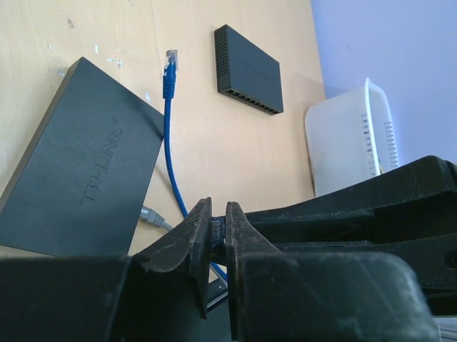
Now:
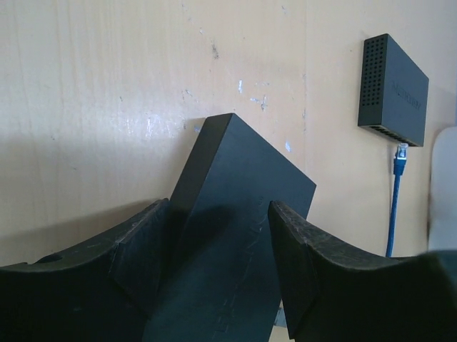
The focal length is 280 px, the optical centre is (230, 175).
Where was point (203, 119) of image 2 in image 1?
[67, 68]
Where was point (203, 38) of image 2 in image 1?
[58, 12]
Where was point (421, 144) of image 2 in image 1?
[281, 110]
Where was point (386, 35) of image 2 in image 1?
[226, 25]
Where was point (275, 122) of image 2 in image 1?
[133, 79]
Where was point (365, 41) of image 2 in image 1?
[214, 32]
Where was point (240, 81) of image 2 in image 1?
[96, 45]
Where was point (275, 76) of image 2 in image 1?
[129, 46]
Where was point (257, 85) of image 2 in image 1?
[112, 51]
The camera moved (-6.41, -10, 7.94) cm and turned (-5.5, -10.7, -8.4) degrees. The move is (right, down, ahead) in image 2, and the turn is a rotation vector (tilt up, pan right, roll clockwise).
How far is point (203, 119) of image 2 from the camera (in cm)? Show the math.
In image 1: (67, 68)
Lens distortion: small
Corrected for the turn = (67, 68) rotated by (5.5, 10.7, 8.4) degrees = (143, 28)
Parallax in y = 28 − 119 = -91 px
Pixels from centre = 28 − 175 = -147 px
Depth = (focal length × move down − pixels from centre × move ahead) ÷ parallax = (280 × (-10) − (-147) × 7.94) ÷ (-91) = (-2800 − (-1167.18)) ÷ (-91) = -1632.82 ÷ (-91) = 17.9 cm
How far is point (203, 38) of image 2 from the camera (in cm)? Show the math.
In image 1: (58, 12)
Lens distortion: small
Corrected for the turn = (58, 12) rotated by (5.5, 10.7, 8.4) degrees = (141, -30)
Parallax in y = -30 − 38 = -68 px
Pixels from centre = -30 − 175 = -205 px
Depth = (focal length × move down − pixels from centre × move ahead) ÷ parallax = (280 × (-10) − (-205) × 7.94) ÷ (-68) = (-2800 − (-1627.7)) ÷ (-68) = -1172.3 ÷ (-68) = 17.2 cm
